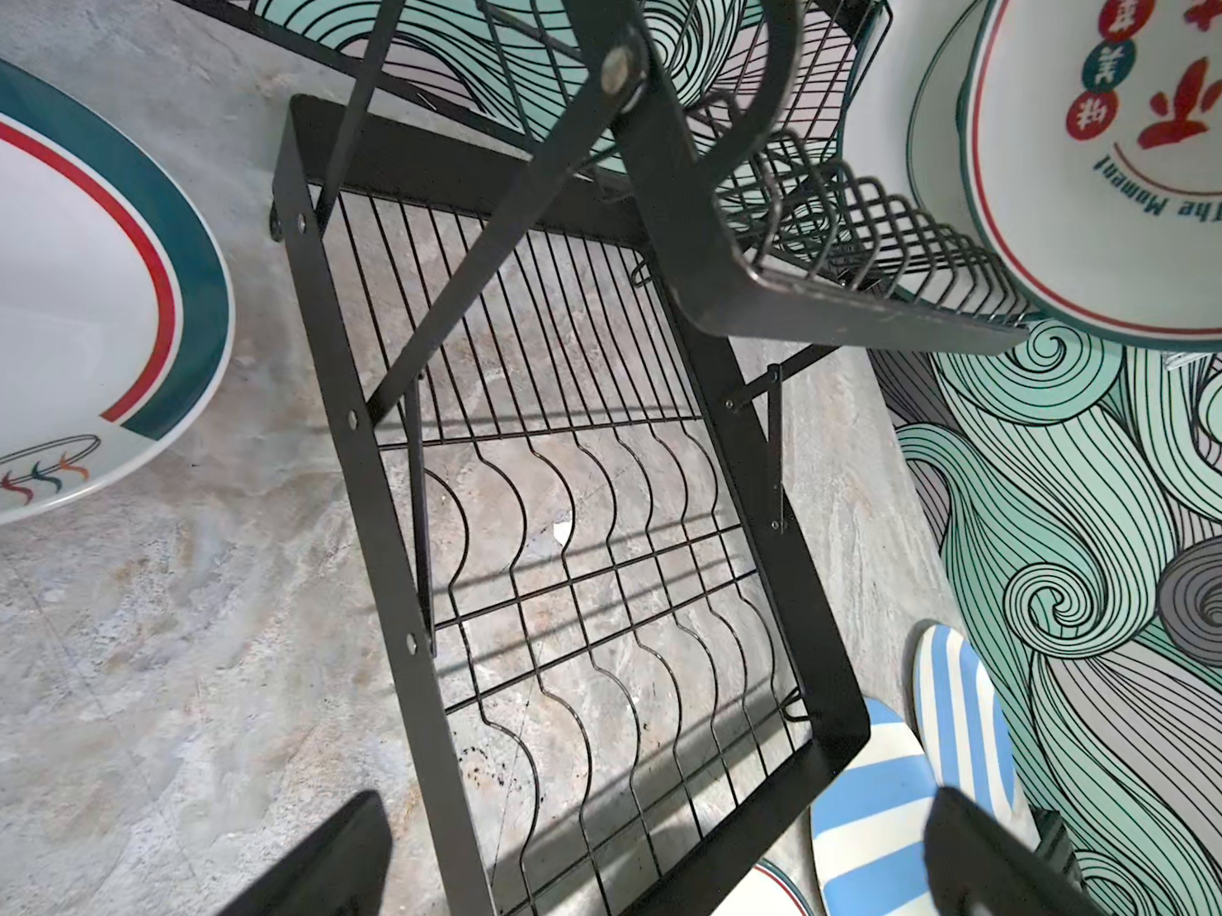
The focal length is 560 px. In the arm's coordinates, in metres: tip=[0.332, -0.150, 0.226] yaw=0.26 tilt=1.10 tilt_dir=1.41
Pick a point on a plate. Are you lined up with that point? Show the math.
Plate: pixel (54, 312)
Going straight down, the gripper lands at: (358, 803)
Error right in the image ~ -0.157 m
Error up in the image ~ 0.168 m
Image right, in the arm's axes = (cos(yaw), sin(yaw)) = (cos(0.26), sin(0.26)) = (0.966, 0.257)
Image up, in the arm's axes = (-sin(yaw), cos(yaw)) = (-0.257, 0.966)
Move = error right * image right + error up * image up = -0.157 * (0.966, 0.257) + 0.168 * (-0.257, 0.966) = (-0.195, 0.122) m
New position = tip + move = (0.332, -0.150) + (-0.195, 0.122) = (0.137, -0.028) m
Length of the move = sqrt((-0.195)**2 + 0.122**2) = 0.230 m
Lined up (within 0.02 m)? 0.230 >= 0.02, so no
